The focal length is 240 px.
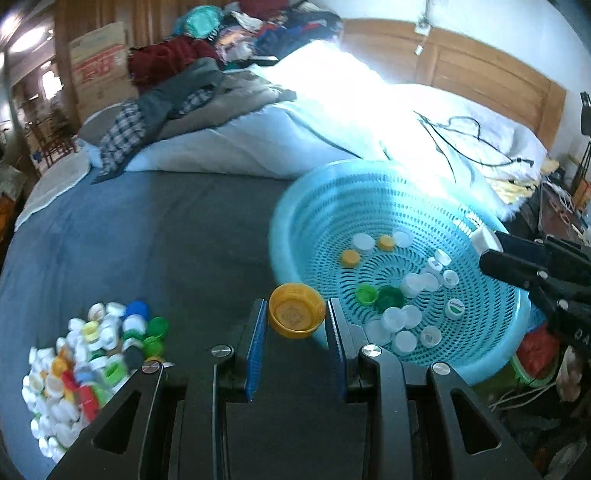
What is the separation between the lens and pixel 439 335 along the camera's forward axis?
256mm

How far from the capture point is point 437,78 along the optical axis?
838 mm

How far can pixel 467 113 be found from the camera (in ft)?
2.045

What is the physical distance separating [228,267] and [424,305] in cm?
29.6

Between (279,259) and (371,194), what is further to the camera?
(371,194)

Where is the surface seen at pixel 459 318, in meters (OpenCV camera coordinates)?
(0.246, 0.115, 0.277)

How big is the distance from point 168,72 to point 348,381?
5.380ft

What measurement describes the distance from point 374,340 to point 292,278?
145mm

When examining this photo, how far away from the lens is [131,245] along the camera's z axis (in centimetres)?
36.1

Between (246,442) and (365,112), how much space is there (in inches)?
27.23

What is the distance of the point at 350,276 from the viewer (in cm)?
34.0

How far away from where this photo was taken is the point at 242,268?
0.339 meters

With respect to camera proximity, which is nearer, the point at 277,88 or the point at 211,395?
the point at 211,395

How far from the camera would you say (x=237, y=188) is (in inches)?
19.25

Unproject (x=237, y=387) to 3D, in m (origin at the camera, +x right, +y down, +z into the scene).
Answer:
(-0.018, 0.047, 0.063)

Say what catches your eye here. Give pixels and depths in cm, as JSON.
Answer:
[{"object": "yellow cap", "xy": [296, 311], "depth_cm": 11.7}, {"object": "basket", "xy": [293, 202], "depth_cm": 29.0}]

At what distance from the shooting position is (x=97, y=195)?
0.482 m

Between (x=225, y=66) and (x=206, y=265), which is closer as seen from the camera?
(x=206, y=265)
